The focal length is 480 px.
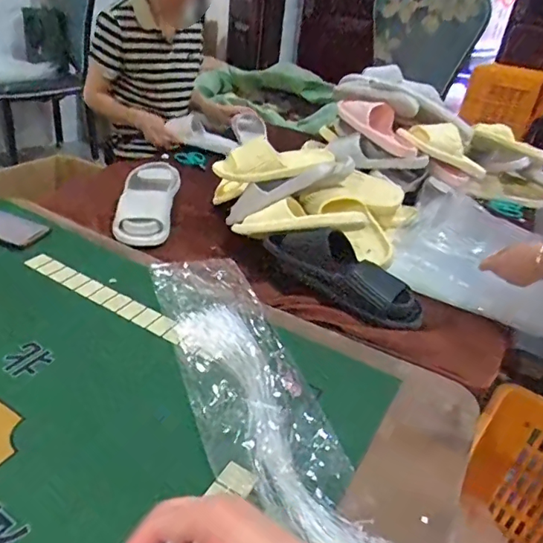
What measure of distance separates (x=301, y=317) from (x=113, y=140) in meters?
1.181

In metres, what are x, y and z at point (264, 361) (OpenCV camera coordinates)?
(-0.010, 0.123, 0.658)

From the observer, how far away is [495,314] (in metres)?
0.933

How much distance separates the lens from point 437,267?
2.953 feet

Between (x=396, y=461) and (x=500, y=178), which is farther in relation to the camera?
(x=500, y=178)

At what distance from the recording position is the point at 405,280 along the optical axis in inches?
37.04

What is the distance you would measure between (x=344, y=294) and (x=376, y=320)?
6.6 cm

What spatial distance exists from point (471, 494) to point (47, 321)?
0.901m

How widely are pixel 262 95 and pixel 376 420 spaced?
2.181 metres

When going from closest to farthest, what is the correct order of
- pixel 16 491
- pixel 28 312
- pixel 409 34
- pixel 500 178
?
pixel 16 491 → pixel 28 312 → pixel 500 178 → pixel 409 34

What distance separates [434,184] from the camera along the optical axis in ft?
3.936

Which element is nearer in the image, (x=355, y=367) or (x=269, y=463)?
(x=269, y=463)

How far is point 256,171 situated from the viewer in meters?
0.968

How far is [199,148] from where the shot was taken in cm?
145.2

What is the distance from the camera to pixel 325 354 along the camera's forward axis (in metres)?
0.695

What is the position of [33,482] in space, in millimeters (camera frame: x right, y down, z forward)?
(-253, 224, 508)

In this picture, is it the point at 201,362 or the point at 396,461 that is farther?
the point at 201,362

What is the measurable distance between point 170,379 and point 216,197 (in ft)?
1.885

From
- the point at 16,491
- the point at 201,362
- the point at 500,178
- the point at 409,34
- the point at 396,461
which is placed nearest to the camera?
the point at 16,491

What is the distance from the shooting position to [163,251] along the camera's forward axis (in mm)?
969

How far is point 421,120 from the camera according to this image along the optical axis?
3.916ft

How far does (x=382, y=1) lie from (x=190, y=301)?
6.156ft

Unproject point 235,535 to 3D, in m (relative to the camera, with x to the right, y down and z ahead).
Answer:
(-0.025, 0.180, 0.326)
